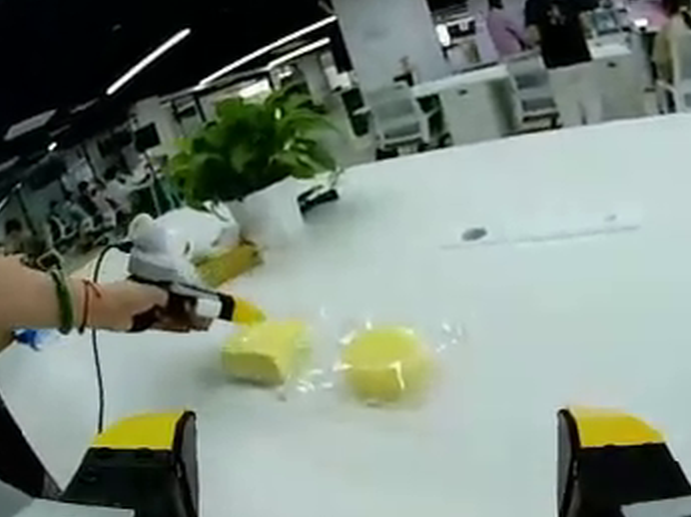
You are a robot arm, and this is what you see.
Which way across the photo must the pale yellow square silicone block at x=264, y=356 be dragged so that it reaches the bagged yellow round block at x=388, y=362? Answer right or left.
=> right
To get the potted plant over to the bagged yellow round block at x=388, y=362, would it have to go right or left in the image?
=> right
Is the bagged yellow round block at x=388, y=362 more than 0.14 m wide? Answer yes or no.
=> no
To get the potted plant over to the pale yellow square silicone block at x=264, y=356, would it have to move closer to the camera or farther from the camera?
=> closer
Looking at the bagged yellow round block at x=388, y=362, would the potted plant have to come closer to the camera or go farther from it to end up there?
=> closer
